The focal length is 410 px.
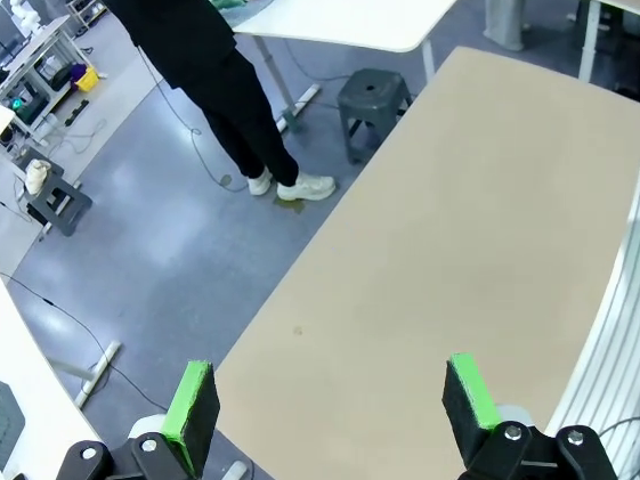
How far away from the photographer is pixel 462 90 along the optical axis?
3.307 feet

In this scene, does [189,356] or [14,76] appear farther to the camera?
[14,76]

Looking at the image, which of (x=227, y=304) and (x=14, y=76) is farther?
(x=14, y=76)

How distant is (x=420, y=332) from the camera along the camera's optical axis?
0.735 metres

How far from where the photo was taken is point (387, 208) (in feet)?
2.934

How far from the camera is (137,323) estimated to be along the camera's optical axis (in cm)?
210.4

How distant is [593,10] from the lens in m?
1.342

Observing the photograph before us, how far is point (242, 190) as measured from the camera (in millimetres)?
2328

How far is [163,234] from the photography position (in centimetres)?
237.4

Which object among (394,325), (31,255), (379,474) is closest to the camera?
(379,474)

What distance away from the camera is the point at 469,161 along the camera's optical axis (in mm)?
892

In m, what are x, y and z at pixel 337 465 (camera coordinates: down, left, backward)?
(0.397, -0.028, -0.656)

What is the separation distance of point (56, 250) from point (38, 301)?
0.422 metres

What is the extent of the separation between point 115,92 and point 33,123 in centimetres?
143.5

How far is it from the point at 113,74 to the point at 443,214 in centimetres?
445.5

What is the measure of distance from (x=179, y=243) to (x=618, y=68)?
114.68 inches

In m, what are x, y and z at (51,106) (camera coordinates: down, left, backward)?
(-1.591, 3.151, -3.988)

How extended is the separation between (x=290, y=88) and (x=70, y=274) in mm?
1992

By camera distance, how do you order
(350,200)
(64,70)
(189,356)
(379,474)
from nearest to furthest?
(379,474) < (350,200) < (189,356) < (64,70)

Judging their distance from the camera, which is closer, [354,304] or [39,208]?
[354,304]

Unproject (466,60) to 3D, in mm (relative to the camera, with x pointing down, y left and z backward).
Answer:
(-519, -416, -1067)

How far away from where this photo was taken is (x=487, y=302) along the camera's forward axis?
0.722 meters

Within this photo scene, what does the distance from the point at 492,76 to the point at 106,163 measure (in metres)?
3.002
